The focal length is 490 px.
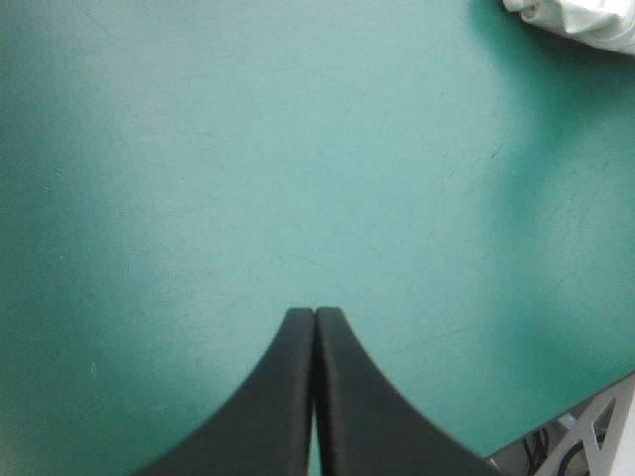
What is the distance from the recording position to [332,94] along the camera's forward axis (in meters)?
0.440

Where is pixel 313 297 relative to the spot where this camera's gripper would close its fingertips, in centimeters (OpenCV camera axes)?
(-0.2, 3.2, 25.3)

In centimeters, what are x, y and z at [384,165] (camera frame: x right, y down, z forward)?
(6.2, -4.2, 42.7)

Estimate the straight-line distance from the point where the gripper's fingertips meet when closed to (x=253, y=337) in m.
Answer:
0.244

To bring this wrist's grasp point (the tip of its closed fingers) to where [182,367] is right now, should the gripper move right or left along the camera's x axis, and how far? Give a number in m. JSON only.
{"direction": "left", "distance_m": 0.091}

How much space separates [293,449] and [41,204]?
0.350 m

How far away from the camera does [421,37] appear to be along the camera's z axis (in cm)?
48.7

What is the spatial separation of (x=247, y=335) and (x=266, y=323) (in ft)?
0.052

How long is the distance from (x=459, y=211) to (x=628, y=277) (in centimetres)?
16.3

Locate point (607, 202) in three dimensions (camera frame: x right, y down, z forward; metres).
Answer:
(0.275, -0.010, 0.463)

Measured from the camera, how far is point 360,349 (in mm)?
96

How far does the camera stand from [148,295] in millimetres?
348

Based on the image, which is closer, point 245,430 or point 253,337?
point 245,430

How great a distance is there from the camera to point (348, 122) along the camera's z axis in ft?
1.423

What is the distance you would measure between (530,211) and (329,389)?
409 mm

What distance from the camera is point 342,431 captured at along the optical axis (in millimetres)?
69

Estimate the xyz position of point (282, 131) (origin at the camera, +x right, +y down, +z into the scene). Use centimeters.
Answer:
(-2.6, -7.0, 41.5)

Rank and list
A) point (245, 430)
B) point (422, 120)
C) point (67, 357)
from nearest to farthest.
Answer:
point (245, 430) < point (67, 357) < point (422, 120)

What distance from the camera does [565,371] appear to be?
15.57 inches

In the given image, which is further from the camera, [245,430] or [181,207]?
[181,207]

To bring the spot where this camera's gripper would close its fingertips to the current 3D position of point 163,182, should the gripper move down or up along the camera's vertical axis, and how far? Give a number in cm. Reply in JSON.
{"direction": "up", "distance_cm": 5.5}

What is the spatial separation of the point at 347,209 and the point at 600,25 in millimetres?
299

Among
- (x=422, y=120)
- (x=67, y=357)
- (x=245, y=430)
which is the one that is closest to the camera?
(x=245, y=430)

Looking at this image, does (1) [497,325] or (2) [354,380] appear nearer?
(2) [354,380]

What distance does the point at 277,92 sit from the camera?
428mm

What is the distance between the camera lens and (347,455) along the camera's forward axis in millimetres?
62

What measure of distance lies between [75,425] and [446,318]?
27.1 centimetres
